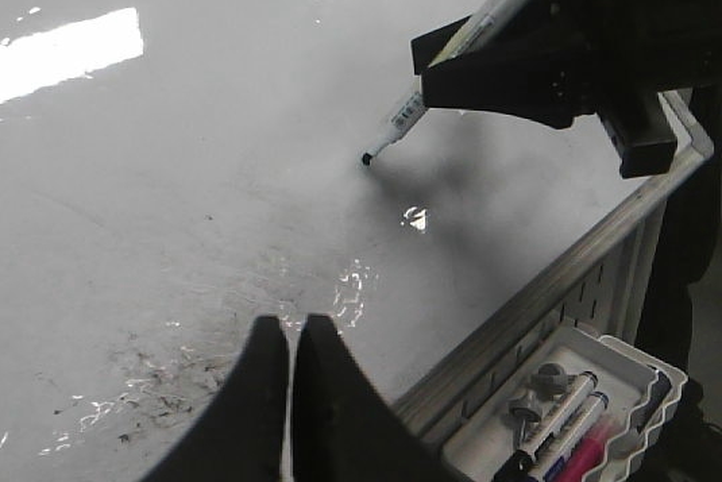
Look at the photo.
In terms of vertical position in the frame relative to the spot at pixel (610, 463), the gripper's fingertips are further up.
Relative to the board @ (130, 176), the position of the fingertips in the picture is lower.
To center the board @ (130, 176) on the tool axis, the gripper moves 70 mm left and 35 mm down.
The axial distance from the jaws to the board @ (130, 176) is 186 mm.
